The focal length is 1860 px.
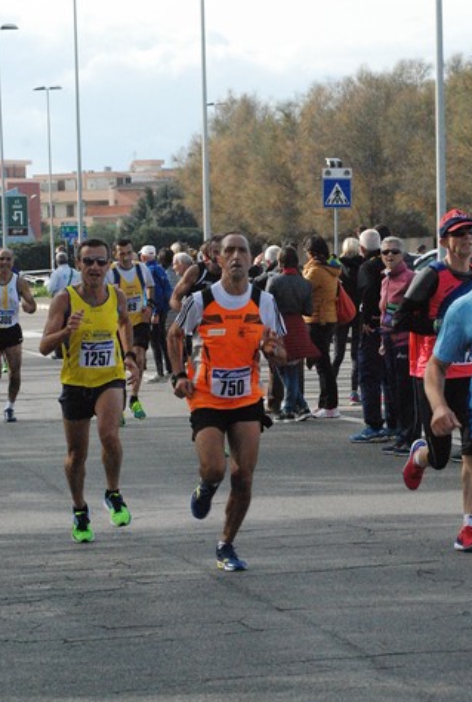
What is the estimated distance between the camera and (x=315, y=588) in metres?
9.14

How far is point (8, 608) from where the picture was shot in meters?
8.79

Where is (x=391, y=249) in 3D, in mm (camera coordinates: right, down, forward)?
(1259, -827, 15100)

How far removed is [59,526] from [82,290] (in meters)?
1.54

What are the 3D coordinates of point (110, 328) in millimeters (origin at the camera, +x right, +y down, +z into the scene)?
(-763, -134, 11297)

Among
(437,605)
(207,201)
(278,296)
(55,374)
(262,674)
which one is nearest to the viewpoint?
(262,674)

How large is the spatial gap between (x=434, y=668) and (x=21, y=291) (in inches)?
529

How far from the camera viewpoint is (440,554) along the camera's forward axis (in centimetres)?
1019

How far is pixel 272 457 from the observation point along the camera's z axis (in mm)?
15828

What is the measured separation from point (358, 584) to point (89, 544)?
7.41ft

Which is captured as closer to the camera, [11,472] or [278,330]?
[278,330]

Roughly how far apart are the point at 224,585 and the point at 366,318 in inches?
305

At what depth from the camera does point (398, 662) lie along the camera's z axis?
7327mm

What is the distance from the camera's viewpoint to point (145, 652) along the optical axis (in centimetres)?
763

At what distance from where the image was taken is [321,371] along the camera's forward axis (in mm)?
18996

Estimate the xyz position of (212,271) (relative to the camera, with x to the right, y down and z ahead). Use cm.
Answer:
(-23, -77, 1808)

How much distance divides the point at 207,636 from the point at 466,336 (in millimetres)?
1694

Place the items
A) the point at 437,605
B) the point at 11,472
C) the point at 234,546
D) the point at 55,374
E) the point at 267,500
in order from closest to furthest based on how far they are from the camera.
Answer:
1. the point at 437,605
2. the point at 234,546
3. the point at 267,500
4. the point at 11,472
5. the point at 55,374

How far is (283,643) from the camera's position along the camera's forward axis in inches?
306

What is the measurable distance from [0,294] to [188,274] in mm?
3437

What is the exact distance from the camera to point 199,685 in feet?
22.9

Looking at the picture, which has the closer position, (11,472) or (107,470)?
(107,470)

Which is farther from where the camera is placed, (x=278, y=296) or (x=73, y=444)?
(x=278, y=296)
